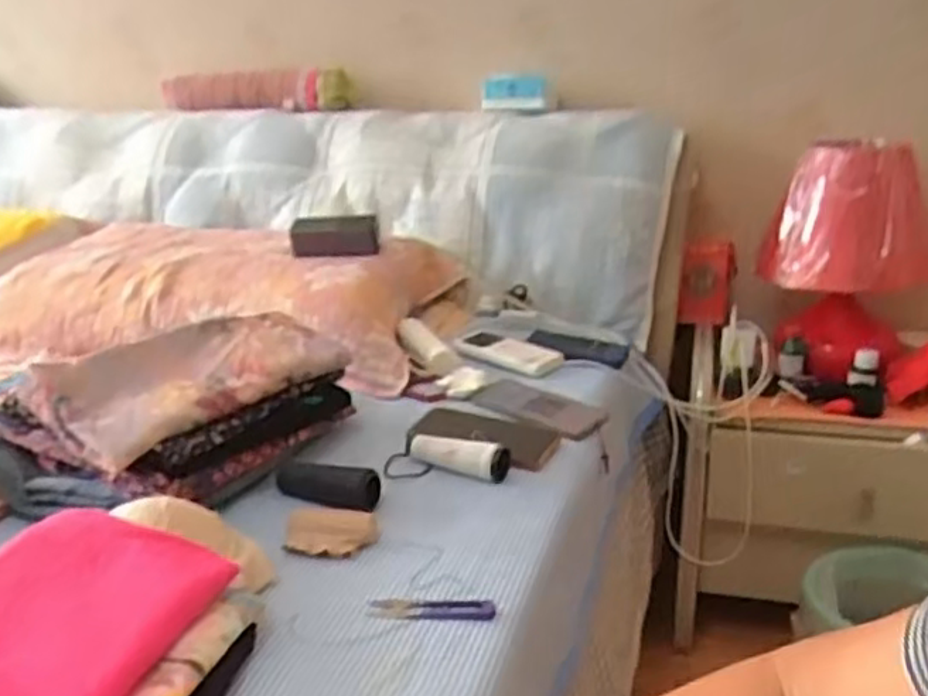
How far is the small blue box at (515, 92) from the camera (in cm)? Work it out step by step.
Edge pixels: (481, 92), (549, 92)
Real size ≈ 11.4 cm
Size in pixels = 549 - 481 = 68 px
Focal length ≈ 850 px
Depth = focal length · real size / size in pixels = 850 · 11.4 / 68 = 142.5 cm
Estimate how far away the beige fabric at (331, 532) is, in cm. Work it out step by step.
Edge pixels: (286, 527), (378, 537)
Real size ≈ 8.4 cm
Size in pixels = √((378 - 286)² + (537 - 527)²) = 93 px
Depth = focal length · real size / size in pixels = 850 · 8.4 / 93 = 76.8 cm
